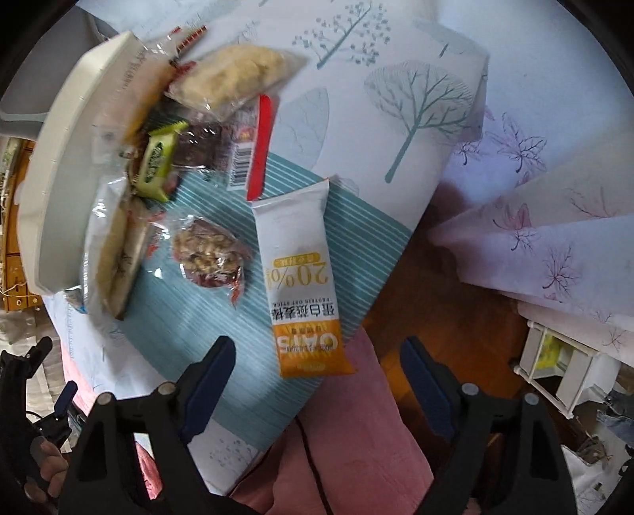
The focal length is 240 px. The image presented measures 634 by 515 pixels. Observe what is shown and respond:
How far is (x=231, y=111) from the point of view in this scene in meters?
0.130

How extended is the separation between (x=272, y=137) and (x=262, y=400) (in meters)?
0.204

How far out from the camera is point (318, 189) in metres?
0.146

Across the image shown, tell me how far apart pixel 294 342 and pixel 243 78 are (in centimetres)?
18.0

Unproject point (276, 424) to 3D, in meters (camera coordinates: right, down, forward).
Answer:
(-0.035, 0.128, 0.173)

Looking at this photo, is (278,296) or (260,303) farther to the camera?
(260,303)

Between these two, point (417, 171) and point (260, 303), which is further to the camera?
point (260, 303)

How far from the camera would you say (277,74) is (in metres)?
0.127

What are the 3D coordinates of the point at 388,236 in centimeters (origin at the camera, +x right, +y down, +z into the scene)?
(4.5, -2.3, 15.0)

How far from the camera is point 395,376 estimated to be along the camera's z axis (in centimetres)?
85.6

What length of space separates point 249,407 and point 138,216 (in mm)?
191

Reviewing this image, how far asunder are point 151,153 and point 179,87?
6.5cm

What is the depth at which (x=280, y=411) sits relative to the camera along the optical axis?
0.563 feet

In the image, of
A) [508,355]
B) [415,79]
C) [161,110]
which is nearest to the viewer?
[415,79]

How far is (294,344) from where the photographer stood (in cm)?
14.4

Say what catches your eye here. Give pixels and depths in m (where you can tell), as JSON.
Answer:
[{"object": "nut packet", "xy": [208, 253], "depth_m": 0.143}, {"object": "cable", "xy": [309, 455]}, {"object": "orange-and-white oat bar", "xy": [300, 277], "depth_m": 0.141}, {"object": "green packet", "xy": [157, 162], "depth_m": 0.154}, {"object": "pale biscuit bag", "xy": [237, 75], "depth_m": 0.118}]

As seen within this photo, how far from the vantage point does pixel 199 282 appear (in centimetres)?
15.1

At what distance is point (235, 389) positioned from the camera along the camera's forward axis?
0.580 feet
